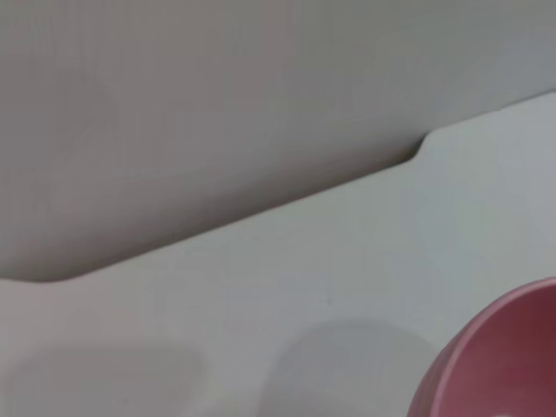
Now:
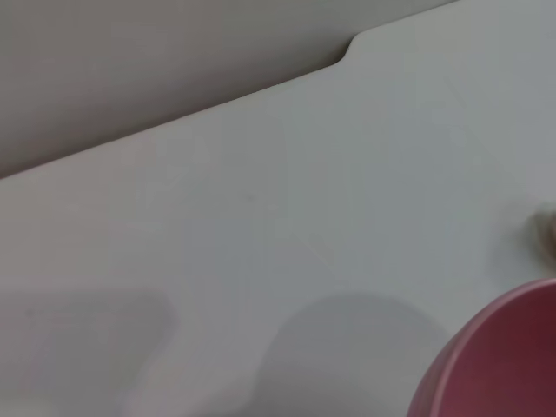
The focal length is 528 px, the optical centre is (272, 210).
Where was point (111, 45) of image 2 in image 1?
[211, 151]
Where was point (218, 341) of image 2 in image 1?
out of view
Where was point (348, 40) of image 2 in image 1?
[421, 137]
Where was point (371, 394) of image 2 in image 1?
out of view
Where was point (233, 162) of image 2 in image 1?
[312, 256]
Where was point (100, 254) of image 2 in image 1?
[190, 343]
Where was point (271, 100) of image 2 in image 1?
[348, 196]
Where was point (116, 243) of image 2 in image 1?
[205, 334]
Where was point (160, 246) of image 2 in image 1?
[244, 338]
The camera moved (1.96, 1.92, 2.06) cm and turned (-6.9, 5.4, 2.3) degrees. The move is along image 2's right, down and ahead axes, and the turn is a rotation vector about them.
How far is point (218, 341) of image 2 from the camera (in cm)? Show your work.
Match in image 1: out of view, so can't triangulate
Depth by eye: about 28.4 cm
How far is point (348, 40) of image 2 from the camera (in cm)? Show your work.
Match in image 1: (421, 137)
Lens distortion: small
Corrected for the turn = (421, 137) rotated by (6.9, -5.4, -2.3) degrees = (367, 68)
Disparity in y = 68 - 40 = 28 px
Pixels from centre = 68 - 210 = -142 px
Depth = (focal length * move down - pixels from centre * move ahead) / disparity = (528 * 1.92 - (-142) * 2.06) / 28 = (1013.76 - (-292.52)) / 28 = 1306.28 / 28 = 46.7 cm
